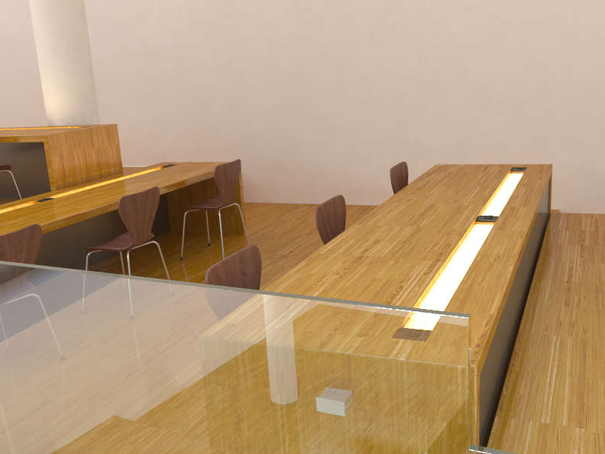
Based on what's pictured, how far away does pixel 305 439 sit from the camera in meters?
1.73

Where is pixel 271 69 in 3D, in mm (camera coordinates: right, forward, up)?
(-303, 6560, 1526)

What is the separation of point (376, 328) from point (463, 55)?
478cm

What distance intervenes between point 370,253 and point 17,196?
422 cm

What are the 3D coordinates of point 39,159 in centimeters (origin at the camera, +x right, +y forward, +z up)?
(-220, 560, 57)

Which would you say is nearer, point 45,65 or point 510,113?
point 45,65

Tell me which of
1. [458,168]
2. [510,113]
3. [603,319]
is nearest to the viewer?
[603,319]

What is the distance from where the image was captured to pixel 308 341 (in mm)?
1656

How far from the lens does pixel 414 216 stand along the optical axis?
318 centimetres

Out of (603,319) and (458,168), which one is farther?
(458,168)

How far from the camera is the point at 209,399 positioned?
185cm

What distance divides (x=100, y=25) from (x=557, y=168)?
4837 mm

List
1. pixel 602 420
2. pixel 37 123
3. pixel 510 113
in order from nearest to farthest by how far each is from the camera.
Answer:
1. pixel 602 420
2. pixel 510 113
3. pixel 37 123

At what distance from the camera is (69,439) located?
7.14ft

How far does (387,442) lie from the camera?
1.62 meters

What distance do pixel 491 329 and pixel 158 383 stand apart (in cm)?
95

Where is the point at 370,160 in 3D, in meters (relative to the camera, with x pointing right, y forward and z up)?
(0.64, 6.39, 0.63)

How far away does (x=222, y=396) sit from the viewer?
5.99ft

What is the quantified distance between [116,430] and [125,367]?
0.24 metres

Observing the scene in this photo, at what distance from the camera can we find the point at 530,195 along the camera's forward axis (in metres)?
3.50

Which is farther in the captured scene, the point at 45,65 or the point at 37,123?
the point at 37,123

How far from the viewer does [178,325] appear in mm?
1842

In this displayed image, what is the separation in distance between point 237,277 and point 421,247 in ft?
2.49
